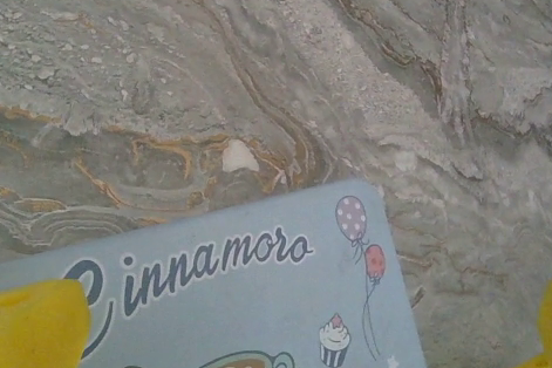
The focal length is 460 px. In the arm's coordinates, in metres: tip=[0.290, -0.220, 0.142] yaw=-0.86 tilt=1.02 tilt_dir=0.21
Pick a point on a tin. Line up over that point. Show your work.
Tin: at (218, 320)
Going straight down, the gripper lands at: (201, 311)
Offset right in the picture ~ 0.006 m
Offset up in the picture ~ -0.002 m
Picture right, in the arm's axes = (cos(yaw), sin(yaw)) = (cos(-0.86), sin(-0.86)) = (0.652, -0.758)
Picture up, in the arm's axes = (-sin(yaw), cos(yaw)) = (0.758, 0.652)
Move = offset right * picture right + offset up * picture up = 0.006 * (0.652, -0.758) + (-0.002) * (0.758, 0.652) = (0.002, -0.006) m
Goal = tip + move = (0.290, -0.220) + (0.002, -0.006) = (0.292, -0.226) m
Length of the move = sqrt(0.002**2 + (-0.006)**2) = 0.006 m
Lined up before the move (within 0.02 m)? 0.006 < 0.02, so yes
